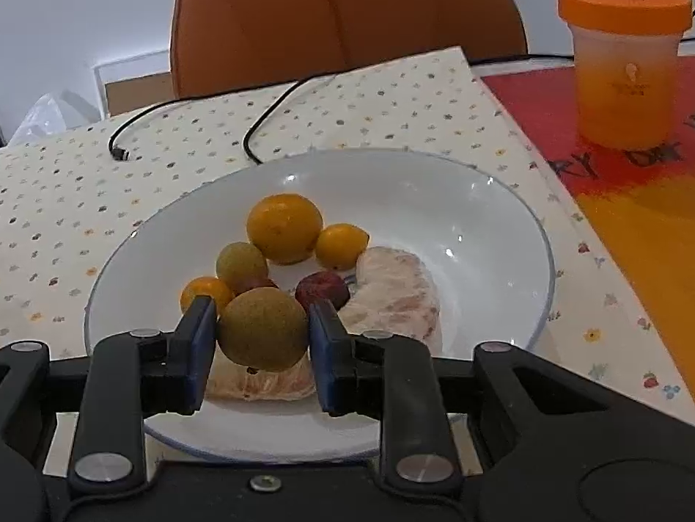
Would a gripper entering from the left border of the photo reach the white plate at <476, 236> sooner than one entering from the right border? no
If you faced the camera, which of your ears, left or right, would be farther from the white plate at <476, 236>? right
